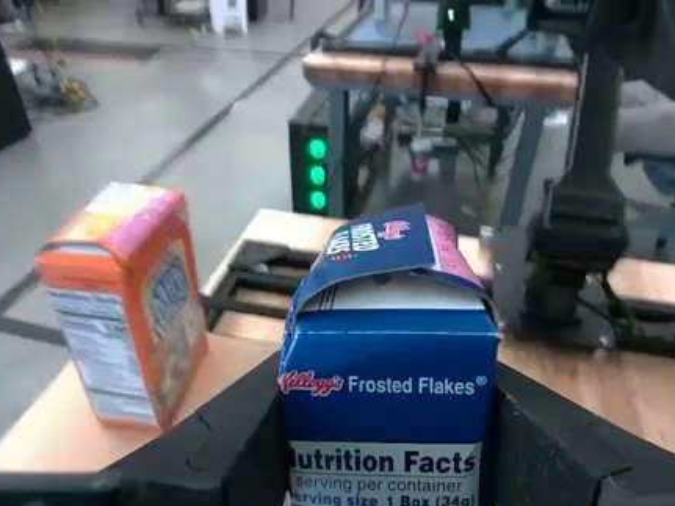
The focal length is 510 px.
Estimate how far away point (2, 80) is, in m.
2.88
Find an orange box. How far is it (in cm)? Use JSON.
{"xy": [118, 260], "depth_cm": 21.8}
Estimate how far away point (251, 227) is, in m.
0.74
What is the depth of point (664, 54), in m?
0.20
